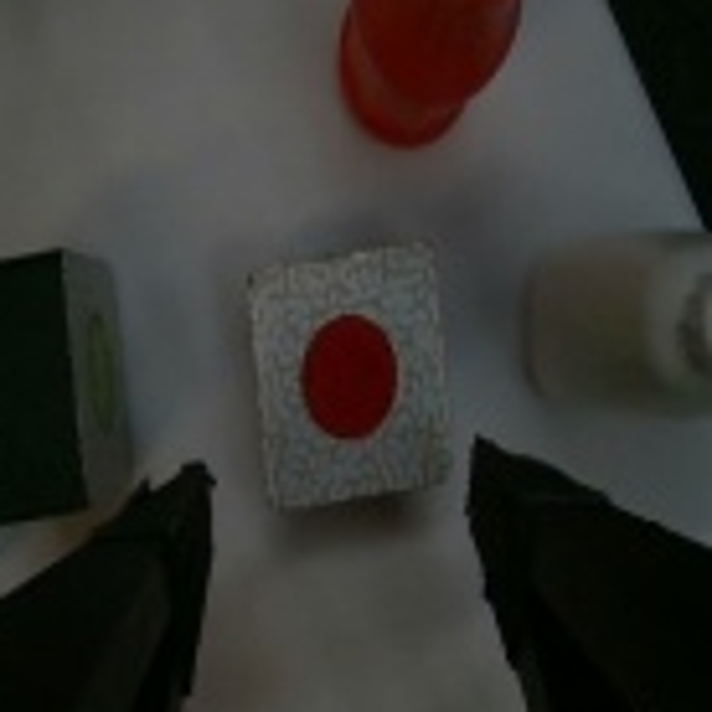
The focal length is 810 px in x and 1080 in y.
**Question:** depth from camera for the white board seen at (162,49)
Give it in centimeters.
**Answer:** approx. 19.3 centimeters

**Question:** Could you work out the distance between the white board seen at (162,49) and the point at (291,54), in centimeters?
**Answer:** approx. 3.1 centimeters

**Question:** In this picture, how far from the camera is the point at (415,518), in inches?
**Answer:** approx. 7.5 inches

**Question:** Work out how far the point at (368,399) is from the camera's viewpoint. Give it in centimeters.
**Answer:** approx. 15.9 centimeters

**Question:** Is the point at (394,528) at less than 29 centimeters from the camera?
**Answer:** yep

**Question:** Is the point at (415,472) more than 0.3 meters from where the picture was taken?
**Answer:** nope

